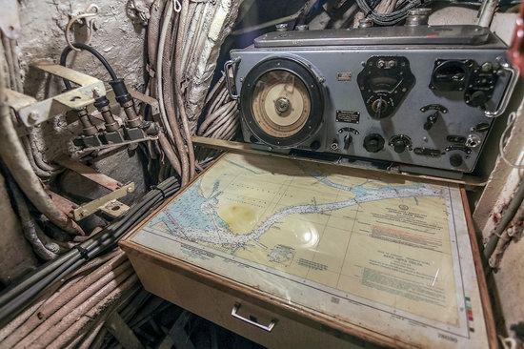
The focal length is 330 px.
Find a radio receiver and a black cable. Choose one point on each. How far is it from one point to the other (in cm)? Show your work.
Radio receiver: at (373, 92), depth ~ 69.3 cm
Black cable: at (90, 51), depth ~ 65.5 cm
Difference across the image ~ 58.1 cm
Depth difference = 69.3 - 65.5 = 3.8 cm
Straight-line distance = sqrt(difference across the image**2 + depth difference**2) = sqrt(58.1**2 + 3.8**2) = 58.2 cm
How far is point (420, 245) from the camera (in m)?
0.60
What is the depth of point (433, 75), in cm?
63.6
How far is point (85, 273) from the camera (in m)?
0.72
